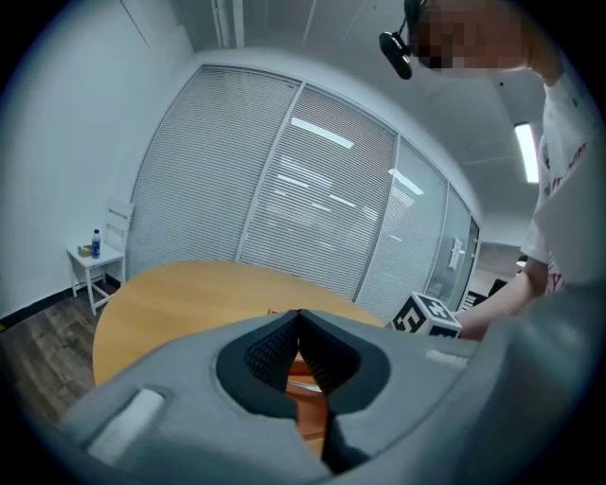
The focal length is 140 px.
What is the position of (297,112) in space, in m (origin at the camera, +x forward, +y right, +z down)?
(0.956, -0.038, -1.078)

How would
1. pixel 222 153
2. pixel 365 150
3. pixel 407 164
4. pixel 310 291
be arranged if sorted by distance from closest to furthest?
pixel 310 291 < pixel 222 153 < pixel 365 150 < pixel 407 164

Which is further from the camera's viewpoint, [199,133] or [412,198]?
[412,198]

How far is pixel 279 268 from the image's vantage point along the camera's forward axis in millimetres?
1073

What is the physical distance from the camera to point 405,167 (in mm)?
1236

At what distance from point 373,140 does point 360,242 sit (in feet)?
3.26

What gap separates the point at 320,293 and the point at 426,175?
185.1cm

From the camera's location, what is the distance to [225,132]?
0.87m

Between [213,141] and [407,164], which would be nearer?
[213,141]

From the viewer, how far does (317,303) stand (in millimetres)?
647

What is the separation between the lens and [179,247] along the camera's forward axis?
2.919 feet

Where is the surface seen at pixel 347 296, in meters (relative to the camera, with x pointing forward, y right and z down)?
(1.243, 0.413, 0.520)

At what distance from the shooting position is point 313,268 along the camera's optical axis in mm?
1135

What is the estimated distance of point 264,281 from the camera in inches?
28.20

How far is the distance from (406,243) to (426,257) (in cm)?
46.7

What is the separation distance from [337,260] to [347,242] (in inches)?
6.76

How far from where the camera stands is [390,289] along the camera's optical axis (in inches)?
53.04

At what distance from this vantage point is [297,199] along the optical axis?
104.6 centimetres

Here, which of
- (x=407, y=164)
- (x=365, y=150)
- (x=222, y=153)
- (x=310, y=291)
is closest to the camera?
(x=310, y=291)

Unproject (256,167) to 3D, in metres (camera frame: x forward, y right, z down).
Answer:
(0.955, -0.339, -0.543)

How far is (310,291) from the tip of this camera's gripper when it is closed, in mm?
715

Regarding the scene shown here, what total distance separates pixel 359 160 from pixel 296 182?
2.009ft

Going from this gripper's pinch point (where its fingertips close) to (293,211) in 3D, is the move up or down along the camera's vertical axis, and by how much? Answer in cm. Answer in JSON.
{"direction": "up", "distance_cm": 27.2}

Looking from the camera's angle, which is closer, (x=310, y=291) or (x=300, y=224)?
(x=310, y=291)

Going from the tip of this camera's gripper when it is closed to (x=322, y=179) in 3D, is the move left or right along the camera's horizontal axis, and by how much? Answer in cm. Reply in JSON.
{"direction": "right", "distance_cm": 14.9}

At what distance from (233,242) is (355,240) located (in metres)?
0.98

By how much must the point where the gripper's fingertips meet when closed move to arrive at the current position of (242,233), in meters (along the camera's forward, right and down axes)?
(0.867, -0.433, -0.107)
